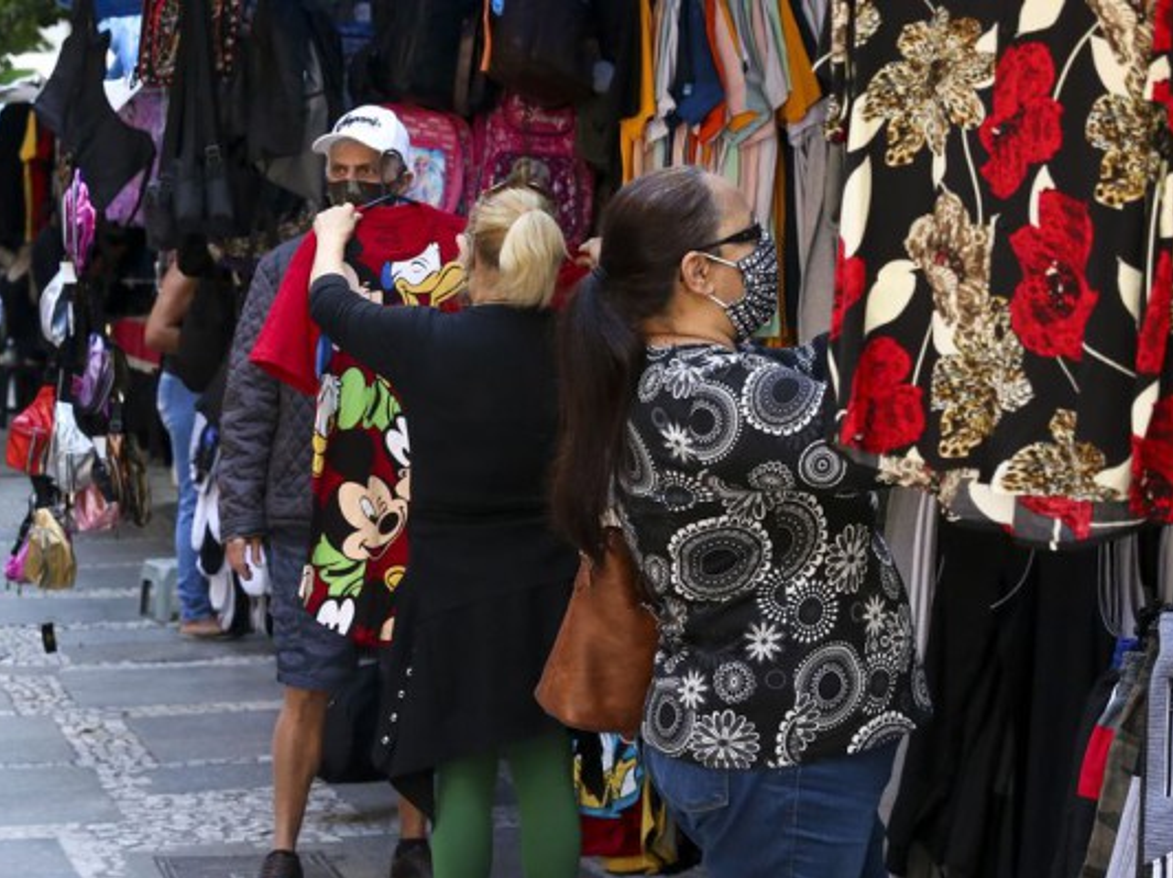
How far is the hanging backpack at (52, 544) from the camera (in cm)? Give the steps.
Opposite edges: (48, 508), (48, 590)
Physical size ≈ 29.5 cm
Size in the image = 590 - 508 = 82 px
Focal length ≈ 4750 px
Distance from the camera = focal length × physical size / size in the image = 4750 × 29.5 / 82 = 1708.8 cm
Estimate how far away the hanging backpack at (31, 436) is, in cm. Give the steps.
Opposite edges: (46, 384), (29, 476)
Physical size ≈ 34.3 cm
Size in the image = √((46 - 29)² + (476 - 384)²) = 94 px
Distance from the camera = focal length × physical size / size in the image = 4750 × 34.3 / 94 = 1733.2 cm
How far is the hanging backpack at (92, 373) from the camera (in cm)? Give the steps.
Opposite edges: (106, 336), (85, 410)
Physical size ≈ 27.9 cm
Size in the image = √((106 - 85)² + (410 - 336)²) = 77 px
Distance from the camera = focal length × physical size / size in the image = 4750 × 27.9 / 77 = 1721.1 cm
